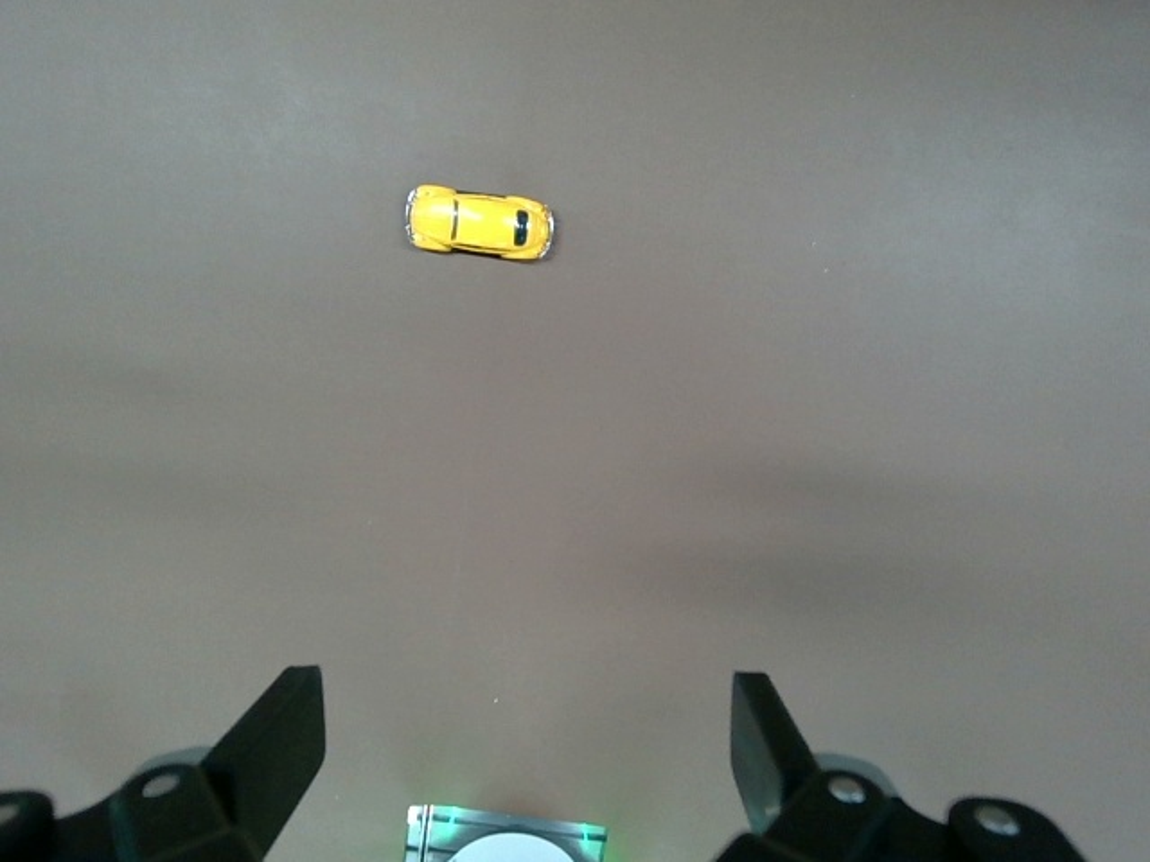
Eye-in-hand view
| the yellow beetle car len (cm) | 11.3 |
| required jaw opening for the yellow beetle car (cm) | 4.2 |
